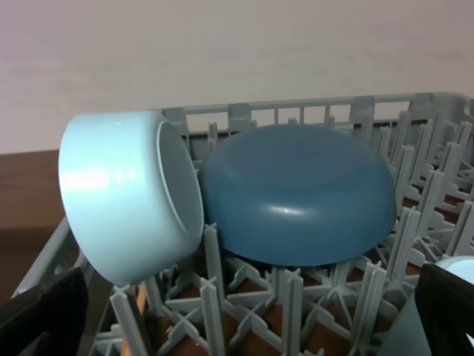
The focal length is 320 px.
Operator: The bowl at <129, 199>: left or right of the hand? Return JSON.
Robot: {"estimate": "left"}
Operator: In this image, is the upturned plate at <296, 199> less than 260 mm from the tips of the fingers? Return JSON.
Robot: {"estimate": true}
